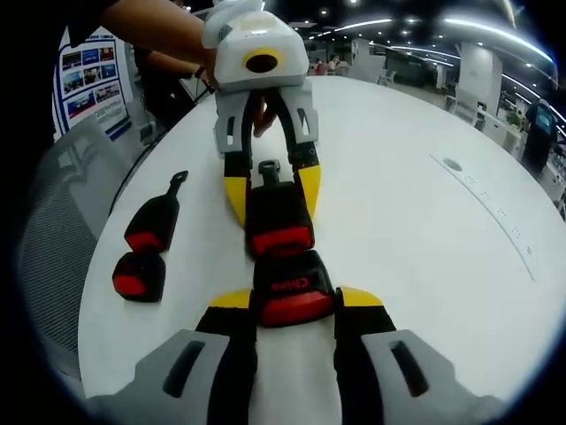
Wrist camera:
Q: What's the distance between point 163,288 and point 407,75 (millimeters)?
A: Point 163,288 and point 407,75 are 5984 mm apart.
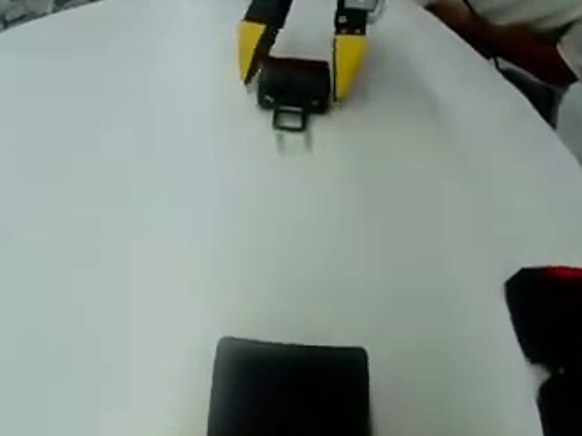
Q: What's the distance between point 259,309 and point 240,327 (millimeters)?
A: Point 259,309 and point 240,327 are 12 mm apart.
